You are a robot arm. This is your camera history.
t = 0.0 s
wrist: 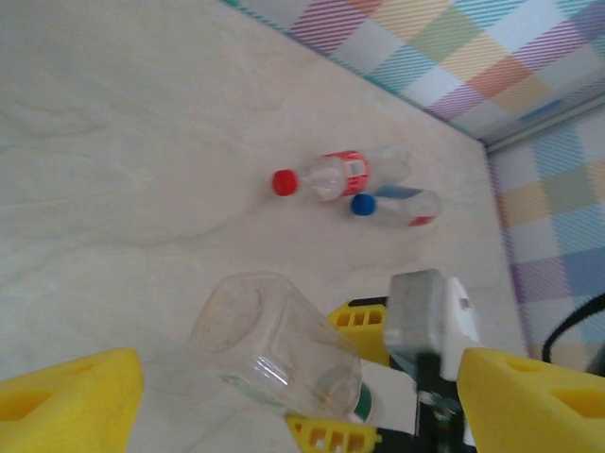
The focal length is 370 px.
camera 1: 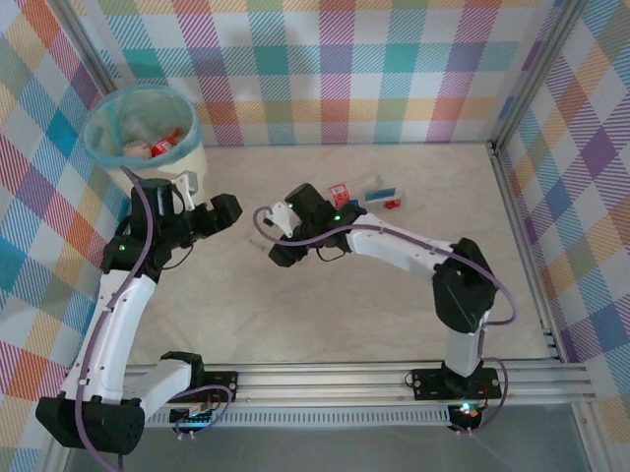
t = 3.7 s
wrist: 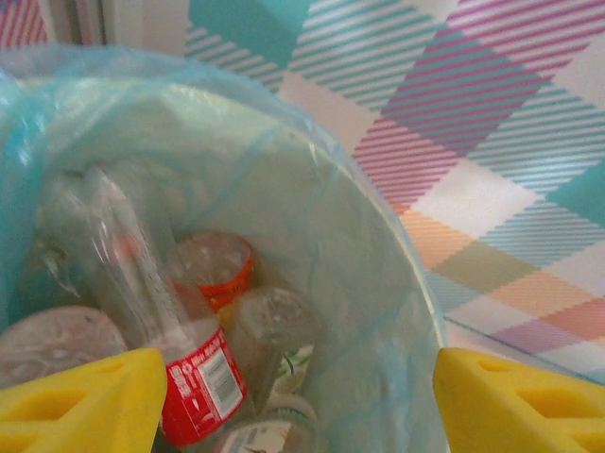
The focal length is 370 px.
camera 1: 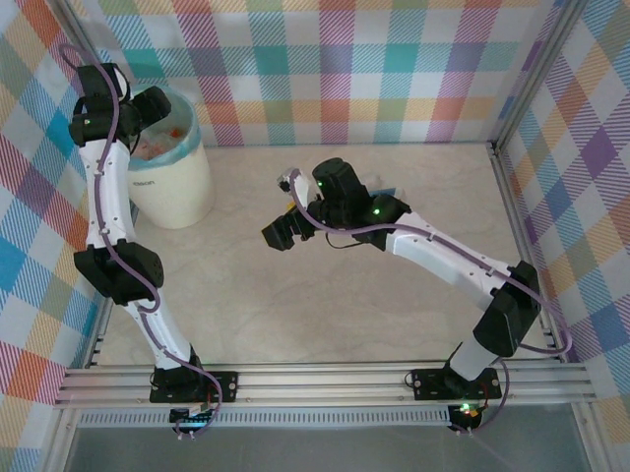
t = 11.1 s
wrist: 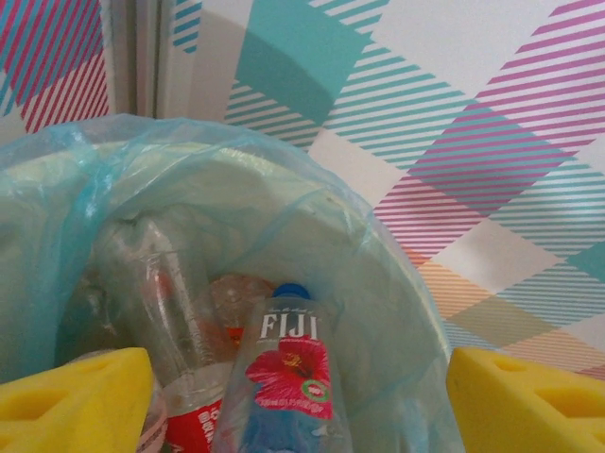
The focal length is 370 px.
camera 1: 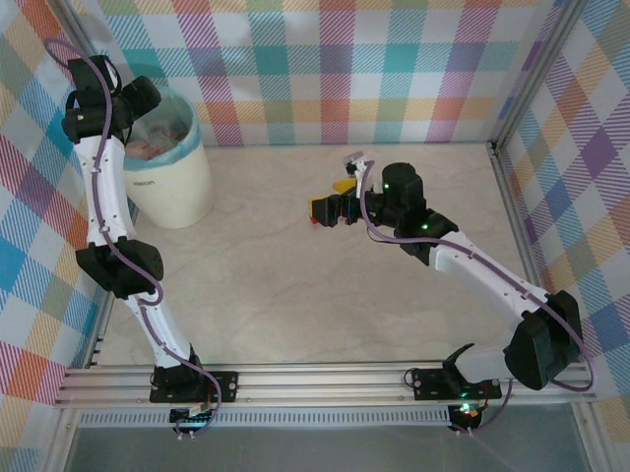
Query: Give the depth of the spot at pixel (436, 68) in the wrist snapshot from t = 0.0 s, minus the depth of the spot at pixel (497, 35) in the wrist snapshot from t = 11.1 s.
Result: 434 mm.
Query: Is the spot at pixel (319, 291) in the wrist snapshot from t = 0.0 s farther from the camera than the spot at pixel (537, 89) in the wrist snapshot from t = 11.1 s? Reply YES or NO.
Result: YES.
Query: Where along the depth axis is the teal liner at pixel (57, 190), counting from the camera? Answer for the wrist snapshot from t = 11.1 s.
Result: Around 184 mm.
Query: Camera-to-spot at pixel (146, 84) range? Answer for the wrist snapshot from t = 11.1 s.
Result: Around 332 mm.
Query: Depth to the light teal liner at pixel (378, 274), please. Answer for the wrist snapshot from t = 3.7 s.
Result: Around 206 mm.
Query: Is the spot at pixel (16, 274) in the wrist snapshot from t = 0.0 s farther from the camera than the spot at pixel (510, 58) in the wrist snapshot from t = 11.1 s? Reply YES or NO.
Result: YES.
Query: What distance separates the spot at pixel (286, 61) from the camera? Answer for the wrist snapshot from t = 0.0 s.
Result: Around 540 mm.
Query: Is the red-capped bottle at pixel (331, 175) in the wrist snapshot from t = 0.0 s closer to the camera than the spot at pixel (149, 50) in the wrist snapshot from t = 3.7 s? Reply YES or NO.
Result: NO.
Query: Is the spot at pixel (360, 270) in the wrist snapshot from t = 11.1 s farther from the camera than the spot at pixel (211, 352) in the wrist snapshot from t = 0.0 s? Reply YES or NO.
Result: YES.
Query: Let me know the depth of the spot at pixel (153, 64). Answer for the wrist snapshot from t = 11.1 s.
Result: Around 321 mm.
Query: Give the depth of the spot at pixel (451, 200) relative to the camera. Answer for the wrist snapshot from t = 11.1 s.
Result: Around 344 mm.
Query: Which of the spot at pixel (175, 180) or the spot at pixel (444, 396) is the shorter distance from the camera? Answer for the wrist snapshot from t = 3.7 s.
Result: The spot at pixel (444, 396).
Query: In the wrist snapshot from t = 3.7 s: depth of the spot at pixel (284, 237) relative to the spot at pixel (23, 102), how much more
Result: Around 89 mm.
